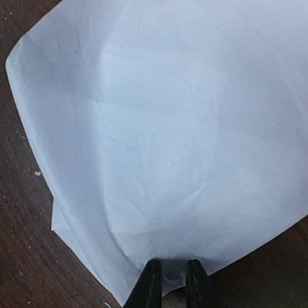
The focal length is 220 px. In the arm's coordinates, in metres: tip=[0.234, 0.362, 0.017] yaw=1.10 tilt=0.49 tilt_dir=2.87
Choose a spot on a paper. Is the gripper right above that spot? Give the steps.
Paper: pixel (186, 128)
Going straight down, the gripper lands at: (174, 264)
Error right in the picture ≈ 0.007 m
Error up in the picture ≈ 0.065 m
Picture right, in the arm's axes = (cos(yaw), sin(yaw)) = (cos(1.10), sin(1.10)) = (0.454, 0.891)
Picture up, in the arm's axes = (-sin(yaw), cos(yaw)) = (-0.891, 0.454)
Move = error right × picture right + error up × picture up = 0.007 × (0.454, 0.891) + 0.065 × (-0.891, 0.454) = (-0.055, 0.036) m
Goal = tip + move = (0.234, 0.362) + (-0.055, 0.036) = (0.179, 0.398) m
Length of the move = √((-0.055)² + 0.036²) = 0.066 m
Lined up (within 0.02 m)? 0.066 ≥ 0.02, so no
